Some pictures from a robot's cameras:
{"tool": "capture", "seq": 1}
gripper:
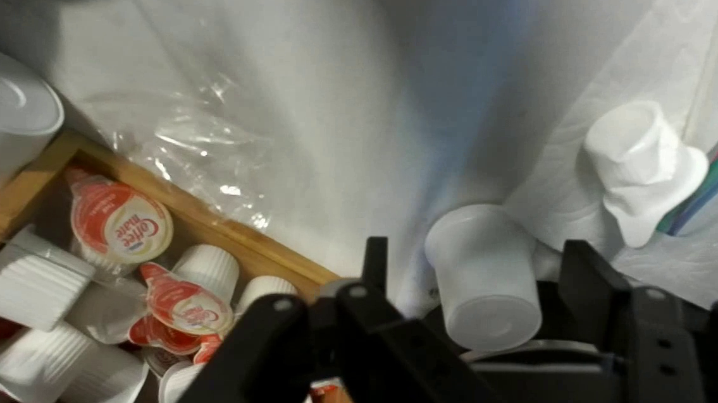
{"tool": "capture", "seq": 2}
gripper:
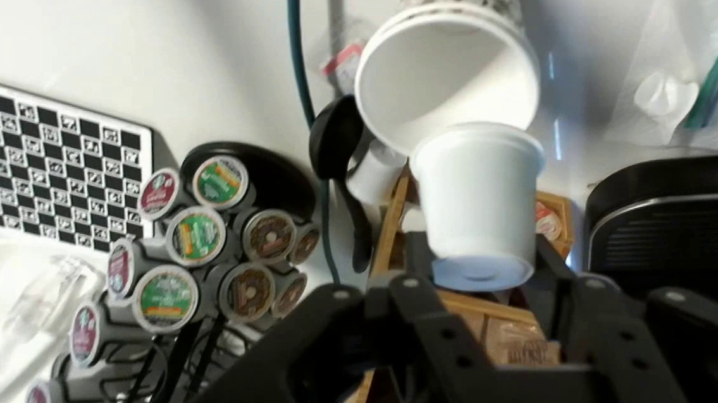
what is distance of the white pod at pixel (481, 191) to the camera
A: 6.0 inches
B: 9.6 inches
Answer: A
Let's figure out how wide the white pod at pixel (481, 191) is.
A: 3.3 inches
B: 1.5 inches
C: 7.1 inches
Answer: B
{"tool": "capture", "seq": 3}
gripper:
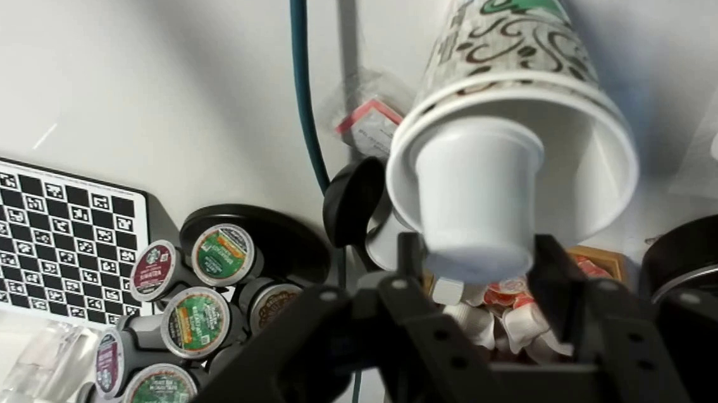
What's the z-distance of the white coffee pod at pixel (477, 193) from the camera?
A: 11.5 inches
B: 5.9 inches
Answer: B
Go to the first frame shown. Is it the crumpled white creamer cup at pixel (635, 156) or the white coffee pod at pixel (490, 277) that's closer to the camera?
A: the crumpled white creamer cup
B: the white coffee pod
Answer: A
